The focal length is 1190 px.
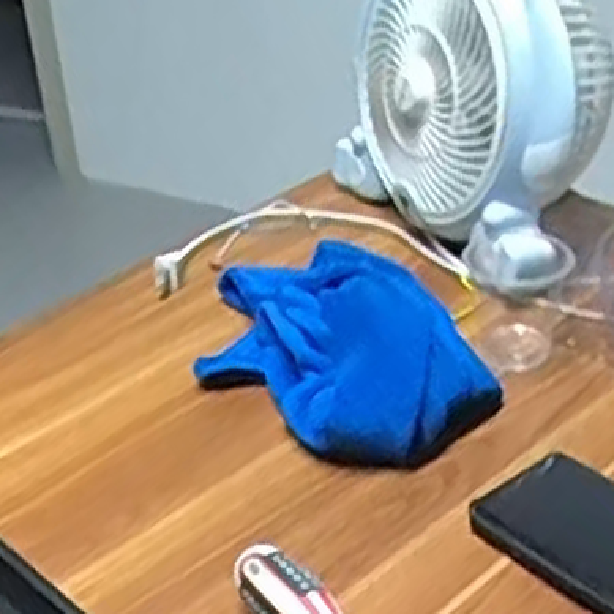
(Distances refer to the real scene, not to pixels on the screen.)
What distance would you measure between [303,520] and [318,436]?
59 mm

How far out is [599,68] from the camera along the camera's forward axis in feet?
2.899

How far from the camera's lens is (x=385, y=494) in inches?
27.00

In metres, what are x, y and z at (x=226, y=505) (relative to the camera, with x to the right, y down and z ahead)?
(-0.047, 0.117, 0.698)

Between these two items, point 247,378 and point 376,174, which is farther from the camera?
point 376,174

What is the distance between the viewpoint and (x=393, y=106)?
3.101ft

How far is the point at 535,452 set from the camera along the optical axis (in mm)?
716

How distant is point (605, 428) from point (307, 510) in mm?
190

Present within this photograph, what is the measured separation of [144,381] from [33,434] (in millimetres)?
85

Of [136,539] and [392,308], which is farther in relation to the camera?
[392,308]

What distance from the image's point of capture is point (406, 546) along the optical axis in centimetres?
65.0

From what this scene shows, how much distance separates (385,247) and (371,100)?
120 millimetres

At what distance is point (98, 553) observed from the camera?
2.210 feet

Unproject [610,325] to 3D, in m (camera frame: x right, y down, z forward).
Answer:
(0.208, 0.013, 0.827)

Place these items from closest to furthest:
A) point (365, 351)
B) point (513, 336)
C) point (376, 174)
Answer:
point (365, 351), point (513, 336), point (376, 174)

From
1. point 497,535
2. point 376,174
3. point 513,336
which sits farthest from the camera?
point 376,174

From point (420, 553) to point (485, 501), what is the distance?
0.160 ft

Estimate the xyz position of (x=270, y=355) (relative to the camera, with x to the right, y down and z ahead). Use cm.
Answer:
(-2.4, 3.3, 80.0)

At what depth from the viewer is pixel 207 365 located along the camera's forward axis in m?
0.803

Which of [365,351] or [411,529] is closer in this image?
[411,529]

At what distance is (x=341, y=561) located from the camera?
25.72 inches

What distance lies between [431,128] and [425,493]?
1.051 feet

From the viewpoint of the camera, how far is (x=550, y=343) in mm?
827
